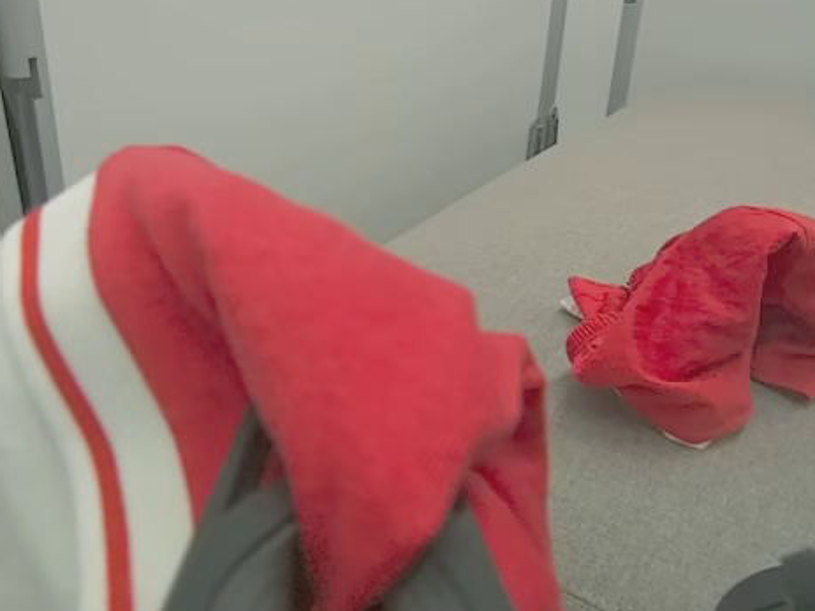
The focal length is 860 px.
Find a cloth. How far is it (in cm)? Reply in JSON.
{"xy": [171, 301], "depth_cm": 10.1}
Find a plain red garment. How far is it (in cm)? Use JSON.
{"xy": [750, 307], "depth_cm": 46.4}
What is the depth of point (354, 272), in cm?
8.9
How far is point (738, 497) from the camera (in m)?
0.456
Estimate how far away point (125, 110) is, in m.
0.814
